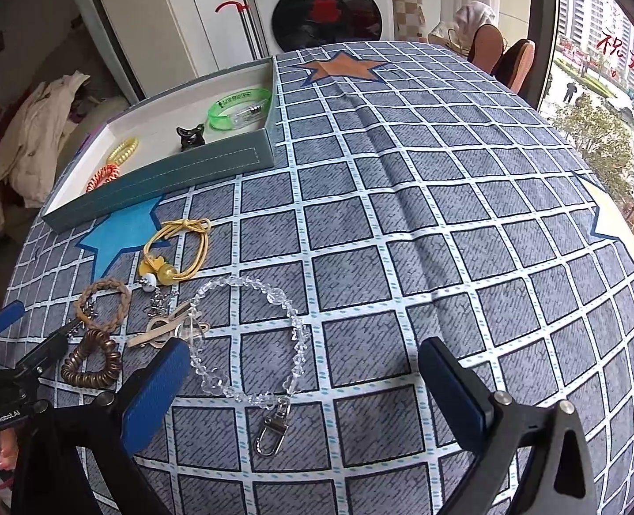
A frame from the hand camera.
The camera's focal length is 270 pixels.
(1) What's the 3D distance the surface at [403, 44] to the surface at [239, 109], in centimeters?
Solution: 35.4 cm.
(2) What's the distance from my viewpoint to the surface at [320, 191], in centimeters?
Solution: 18.1 cm.
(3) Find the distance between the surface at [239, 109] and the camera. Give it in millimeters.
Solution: 269 mm.
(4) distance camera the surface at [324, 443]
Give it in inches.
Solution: 4.0 in.
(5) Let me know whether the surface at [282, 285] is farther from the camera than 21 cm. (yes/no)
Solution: No.
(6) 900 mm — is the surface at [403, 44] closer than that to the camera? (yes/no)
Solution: Yes.
